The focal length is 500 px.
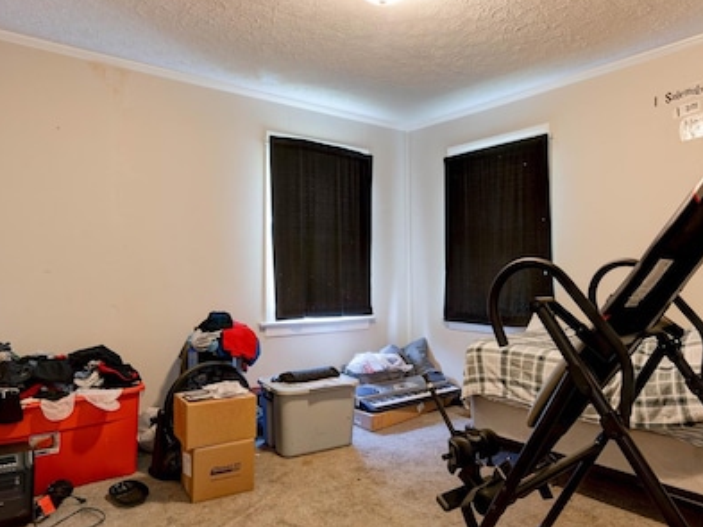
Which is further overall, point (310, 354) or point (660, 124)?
point (310, 354)

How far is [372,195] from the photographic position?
180 inches

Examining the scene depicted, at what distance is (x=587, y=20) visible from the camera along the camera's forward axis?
106 inches

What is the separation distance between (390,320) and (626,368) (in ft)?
11.6

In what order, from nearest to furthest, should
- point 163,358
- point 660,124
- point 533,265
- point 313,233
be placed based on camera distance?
point 533,265 < point 660,124 < point 163,358 < point 313,233

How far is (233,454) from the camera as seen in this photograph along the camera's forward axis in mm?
2599

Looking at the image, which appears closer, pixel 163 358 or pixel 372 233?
pixel 163 358

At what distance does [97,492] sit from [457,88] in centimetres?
348

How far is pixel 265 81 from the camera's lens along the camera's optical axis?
373 centimetres

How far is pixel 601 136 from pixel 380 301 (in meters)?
2.30

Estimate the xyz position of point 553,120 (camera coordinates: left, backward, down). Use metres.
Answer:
(-1.50, -3.57, -1.05)

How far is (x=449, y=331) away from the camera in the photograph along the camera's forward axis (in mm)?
4333

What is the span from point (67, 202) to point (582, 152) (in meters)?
3.39

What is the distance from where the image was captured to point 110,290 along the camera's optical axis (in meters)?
3.36

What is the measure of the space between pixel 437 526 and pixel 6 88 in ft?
11.0

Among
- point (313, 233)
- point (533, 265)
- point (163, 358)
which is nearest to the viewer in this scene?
point (533, 265)

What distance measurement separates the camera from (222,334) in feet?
10.5

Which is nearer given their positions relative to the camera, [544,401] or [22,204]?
[544,401]

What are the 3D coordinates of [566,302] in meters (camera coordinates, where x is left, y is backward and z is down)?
(-1.51, -3.35, 0.28)

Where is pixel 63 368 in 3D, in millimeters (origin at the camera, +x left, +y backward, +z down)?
(1539, -2822, 572)

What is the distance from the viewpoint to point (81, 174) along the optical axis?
3.28m

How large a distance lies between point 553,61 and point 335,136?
1870mm

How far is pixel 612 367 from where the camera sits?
1340 millimetres
